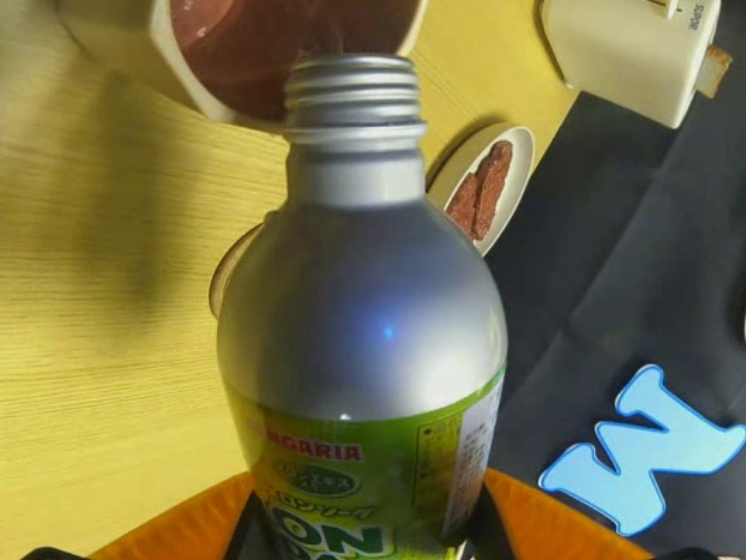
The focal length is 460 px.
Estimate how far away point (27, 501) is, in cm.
27.3
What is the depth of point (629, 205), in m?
0.662
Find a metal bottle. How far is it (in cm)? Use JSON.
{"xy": [361, 340], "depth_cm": 7.7}
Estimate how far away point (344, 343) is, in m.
0.077
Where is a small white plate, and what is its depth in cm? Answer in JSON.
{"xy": [506, 133], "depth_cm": 44.6}
